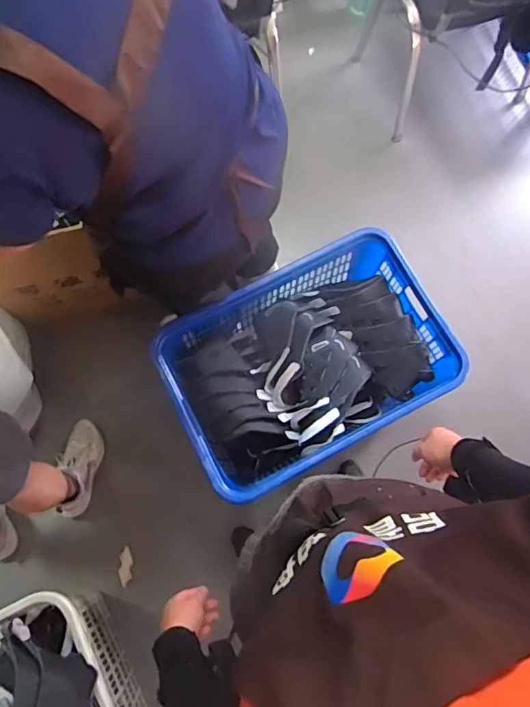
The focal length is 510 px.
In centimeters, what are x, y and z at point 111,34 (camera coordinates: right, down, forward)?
(-15.8, -32.8, 53.2)

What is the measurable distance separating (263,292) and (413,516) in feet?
3.632

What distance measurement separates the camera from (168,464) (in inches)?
64.84

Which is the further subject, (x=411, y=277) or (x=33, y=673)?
(x=411, y=277)

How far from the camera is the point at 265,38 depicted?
163.1cm

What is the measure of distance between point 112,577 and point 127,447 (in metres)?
0.396

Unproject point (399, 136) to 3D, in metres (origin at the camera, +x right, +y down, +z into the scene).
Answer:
(0.527, -0.848, 1.997)

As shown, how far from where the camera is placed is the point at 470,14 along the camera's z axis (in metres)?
1.567

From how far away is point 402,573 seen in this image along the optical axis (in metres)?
0.364

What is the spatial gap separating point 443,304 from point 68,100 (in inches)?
72.61

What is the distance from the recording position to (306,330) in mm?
1427

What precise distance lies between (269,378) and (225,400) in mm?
137

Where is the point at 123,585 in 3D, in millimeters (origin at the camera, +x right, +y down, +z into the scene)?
(-434, 713, 1575)

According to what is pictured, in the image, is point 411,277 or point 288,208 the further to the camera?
point 288,208

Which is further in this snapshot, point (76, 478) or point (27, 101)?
point (76, 478)

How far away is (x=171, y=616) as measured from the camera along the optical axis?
77.3 cm

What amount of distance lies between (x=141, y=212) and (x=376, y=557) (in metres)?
0.563

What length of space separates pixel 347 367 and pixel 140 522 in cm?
82.6

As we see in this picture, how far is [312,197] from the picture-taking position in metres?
1.870

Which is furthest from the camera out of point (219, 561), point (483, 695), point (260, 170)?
point (219, 561)

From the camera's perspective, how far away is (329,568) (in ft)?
1.336

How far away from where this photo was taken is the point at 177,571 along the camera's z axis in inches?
62.55

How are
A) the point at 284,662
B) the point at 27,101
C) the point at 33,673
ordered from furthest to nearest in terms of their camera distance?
the point at 33,673, the point at 27,101, the point at 284,662
